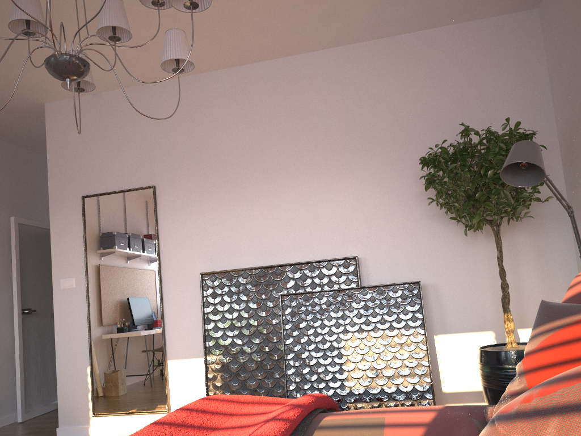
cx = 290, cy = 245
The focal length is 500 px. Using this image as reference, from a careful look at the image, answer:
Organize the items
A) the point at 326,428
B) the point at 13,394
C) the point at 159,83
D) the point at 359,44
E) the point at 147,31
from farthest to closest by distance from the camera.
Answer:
1. the point at 13,394
2. the point at 159,83
3. the point at 359,44
4. the point at 147,31
5. the point at 326,428

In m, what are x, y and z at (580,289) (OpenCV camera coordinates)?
(1.08, 0.16, 1.88)

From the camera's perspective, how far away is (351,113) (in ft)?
12.8

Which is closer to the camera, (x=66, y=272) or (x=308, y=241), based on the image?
(x=308, y=241)

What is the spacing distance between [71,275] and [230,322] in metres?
1.53

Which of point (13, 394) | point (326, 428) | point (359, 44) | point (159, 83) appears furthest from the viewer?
point (13, 394)

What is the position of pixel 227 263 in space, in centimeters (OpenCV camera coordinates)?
(-50, 14, 403)

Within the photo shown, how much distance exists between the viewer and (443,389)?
360 cm

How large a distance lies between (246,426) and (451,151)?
8.18 ft

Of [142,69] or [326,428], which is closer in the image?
[326,428]

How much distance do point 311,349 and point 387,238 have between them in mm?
1000

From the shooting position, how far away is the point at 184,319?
4066mm

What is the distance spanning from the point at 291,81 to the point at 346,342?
2.10 metres

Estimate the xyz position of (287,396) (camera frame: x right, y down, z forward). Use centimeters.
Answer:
(-2, 107, 358)

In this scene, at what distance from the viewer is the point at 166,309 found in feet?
13.5

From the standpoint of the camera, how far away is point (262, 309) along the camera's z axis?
383cm

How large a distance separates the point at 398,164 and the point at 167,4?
212 centimetres

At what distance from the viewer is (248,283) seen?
3884 millimetres

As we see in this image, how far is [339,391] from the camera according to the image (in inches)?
138

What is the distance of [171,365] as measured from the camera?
4054 millimetres

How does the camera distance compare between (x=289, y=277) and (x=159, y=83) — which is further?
(x=159, y=83)

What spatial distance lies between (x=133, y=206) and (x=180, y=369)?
1405 millimetres

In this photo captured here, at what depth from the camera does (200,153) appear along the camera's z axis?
164 inches
